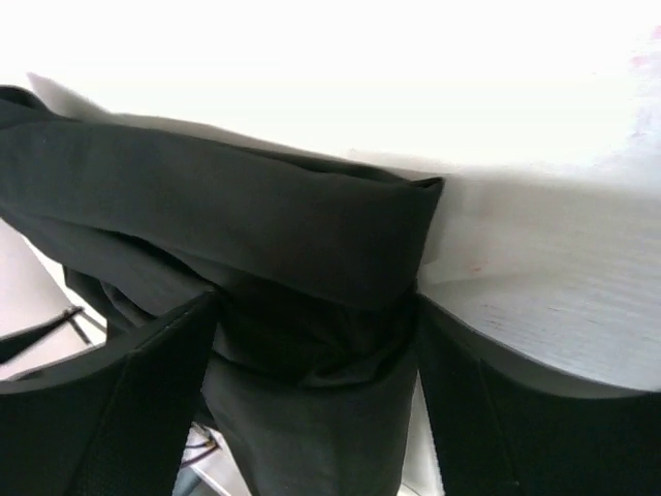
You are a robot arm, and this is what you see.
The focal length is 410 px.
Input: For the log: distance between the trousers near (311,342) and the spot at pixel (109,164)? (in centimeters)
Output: 11.0 cm
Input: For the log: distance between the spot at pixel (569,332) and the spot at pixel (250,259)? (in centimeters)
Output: 9.8 cm
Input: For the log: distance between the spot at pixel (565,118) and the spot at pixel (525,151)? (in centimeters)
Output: 1.1 cm
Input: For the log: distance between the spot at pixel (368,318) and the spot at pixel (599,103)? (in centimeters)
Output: 8.0 cm
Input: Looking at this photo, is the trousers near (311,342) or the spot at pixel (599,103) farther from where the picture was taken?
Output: the trousers near (311,342)
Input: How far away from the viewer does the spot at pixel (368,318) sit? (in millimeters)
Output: 126 mm
